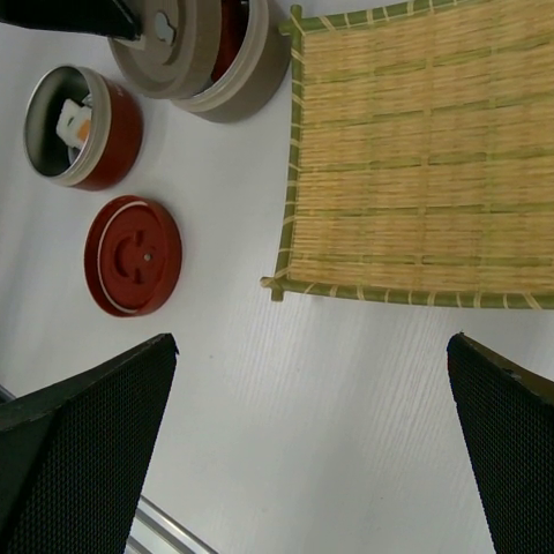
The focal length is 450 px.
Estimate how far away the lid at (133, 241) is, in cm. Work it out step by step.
Physical size ≈ 11.5 cm
Endpoints: (133, 196), (133, 315)
Size in the image = 315 - 196 = 119 px
Distance = focal length × physical size / size in the image = 450 × 11.5 / 119 = 43.5 cm
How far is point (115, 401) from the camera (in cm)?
10.7
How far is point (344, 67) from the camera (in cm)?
33.6
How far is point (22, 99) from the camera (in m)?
0.554
